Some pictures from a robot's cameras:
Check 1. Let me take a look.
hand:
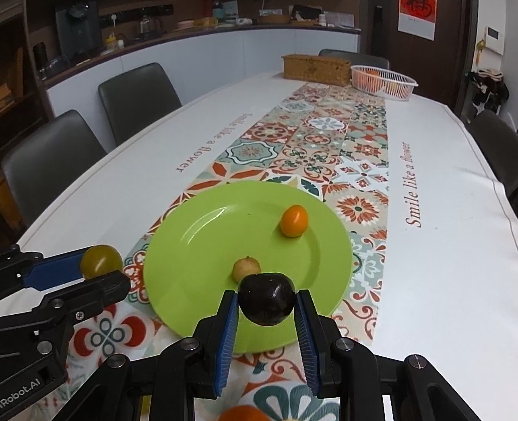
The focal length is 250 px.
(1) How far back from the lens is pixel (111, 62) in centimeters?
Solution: 81 cm.
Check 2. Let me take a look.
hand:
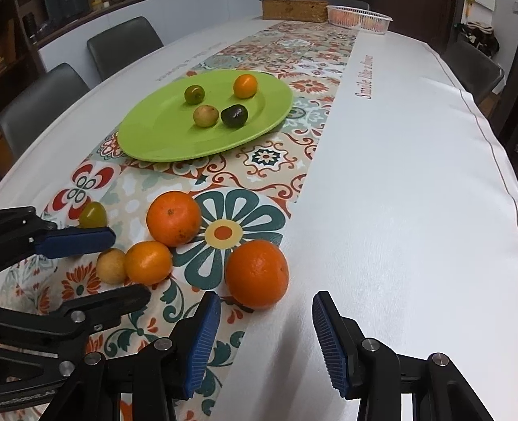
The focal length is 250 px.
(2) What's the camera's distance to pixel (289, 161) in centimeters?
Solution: 23 cm.
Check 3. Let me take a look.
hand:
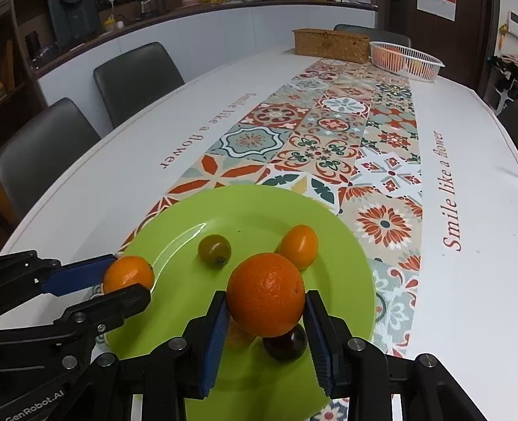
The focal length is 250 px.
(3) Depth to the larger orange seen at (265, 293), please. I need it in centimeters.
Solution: 10 cm.
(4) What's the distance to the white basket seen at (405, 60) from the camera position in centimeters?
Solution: 55 cm.
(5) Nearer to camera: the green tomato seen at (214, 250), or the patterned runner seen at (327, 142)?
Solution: The green tomato.
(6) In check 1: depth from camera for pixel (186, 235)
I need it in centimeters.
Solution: 28 cm.
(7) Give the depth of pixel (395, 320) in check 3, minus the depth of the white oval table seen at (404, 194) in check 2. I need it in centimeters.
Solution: -4 cm.
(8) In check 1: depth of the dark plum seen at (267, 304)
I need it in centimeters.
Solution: 11 cm.
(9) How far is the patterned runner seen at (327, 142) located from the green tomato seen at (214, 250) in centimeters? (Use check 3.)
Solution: 23 cm.
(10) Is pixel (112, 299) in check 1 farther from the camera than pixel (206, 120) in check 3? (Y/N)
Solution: N.
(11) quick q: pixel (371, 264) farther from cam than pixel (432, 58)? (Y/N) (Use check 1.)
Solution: N.
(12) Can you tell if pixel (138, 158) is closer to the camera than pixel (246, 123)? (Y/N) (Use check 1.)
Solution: Y.
